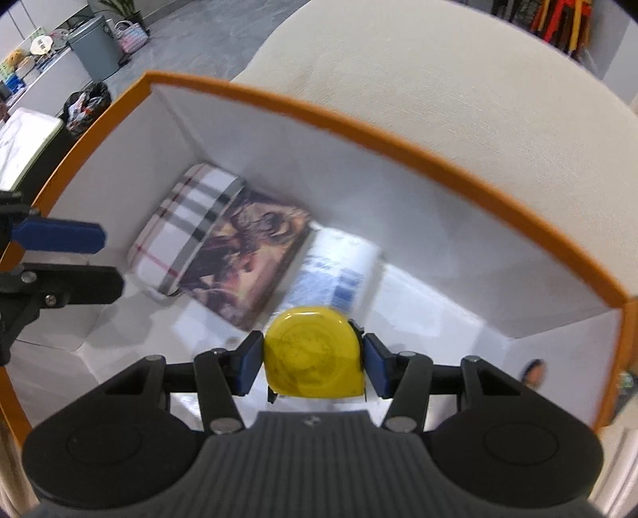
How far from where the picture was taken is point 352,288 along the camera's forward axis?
16.5 centimetres

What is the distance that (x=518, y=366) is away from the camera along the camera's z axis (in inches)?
5.66

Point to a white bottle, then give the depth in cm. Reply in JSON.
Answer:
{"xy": [339, 263], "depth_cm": 16.3}

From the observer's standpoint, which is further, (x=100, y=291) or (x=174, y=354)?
(x=174, y=354)

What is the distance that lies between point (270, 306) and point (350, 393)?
0.089m

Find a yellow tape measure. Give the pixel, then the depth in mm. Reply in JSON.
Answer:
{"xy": [313, 353], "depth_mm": 122}

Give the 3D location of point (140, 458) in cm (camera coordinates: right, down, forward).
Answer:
(-3.4, 3.6, 4.1)

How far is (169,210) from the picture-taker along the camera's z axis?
19.2 cm

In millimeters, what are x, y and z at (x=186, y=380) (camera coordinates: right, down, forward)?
(-41, 35, 82)

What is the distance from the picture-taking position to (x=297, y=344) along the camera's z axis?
0.123 meters

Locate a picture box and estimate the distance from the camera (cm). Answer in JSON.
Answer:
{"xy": [247, 255], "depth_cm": 17.3}

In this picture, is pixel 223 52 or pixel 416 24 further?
pixel 223 52

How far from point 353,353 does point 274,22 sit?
1702 mm

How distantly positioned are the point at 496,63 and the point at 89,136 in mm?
305

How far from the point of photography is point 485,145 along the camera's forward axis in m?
0.176

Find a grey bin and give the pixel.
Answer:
(96, 46)

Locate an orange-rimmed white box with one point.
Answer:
(359, 120)

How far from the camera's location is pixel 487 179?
0.579ft

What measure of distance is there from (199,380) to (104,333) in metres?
0.192

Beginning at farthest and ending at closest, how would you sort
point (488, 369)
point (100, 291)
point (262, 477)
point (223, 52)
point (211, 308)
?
point (223, 52) > point (211, 308) > point (100, 291) > point (488, 369) > point (262, 477)

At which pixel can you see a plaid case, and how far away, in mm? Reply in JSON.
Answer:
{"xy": [180, 223], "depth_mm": 187}

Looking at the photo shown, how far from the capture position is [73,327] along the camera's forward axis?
18.0cm

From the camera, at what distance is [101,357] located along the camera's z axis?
0.187m
